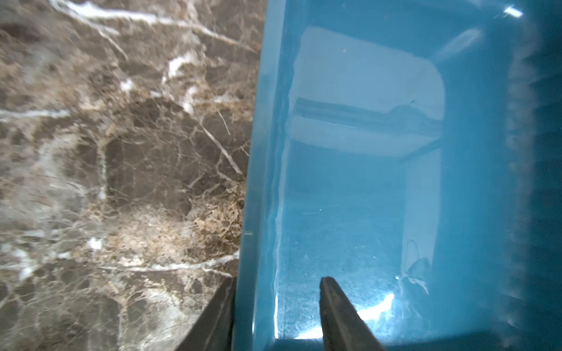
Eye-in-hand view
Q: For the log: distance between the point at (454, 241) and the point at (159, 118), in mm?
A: 254
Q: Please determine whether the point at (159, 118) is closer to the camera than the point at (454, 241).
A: Yes.
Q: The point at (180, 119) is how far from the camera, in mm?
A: 144
